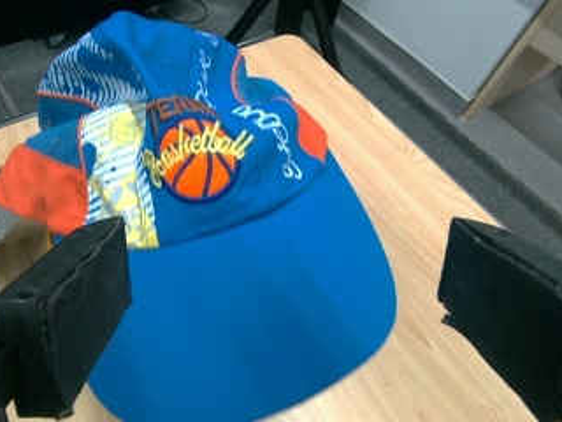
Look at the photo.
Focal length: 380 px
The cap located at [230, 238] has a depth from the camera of 15.8 cm.
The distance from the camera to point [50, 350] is 6.0 cm.
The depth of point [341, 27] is 171.7 cm.
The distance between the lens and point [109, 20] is 17.2 cm.
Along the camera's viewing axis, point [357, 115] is 56.1 cm out.
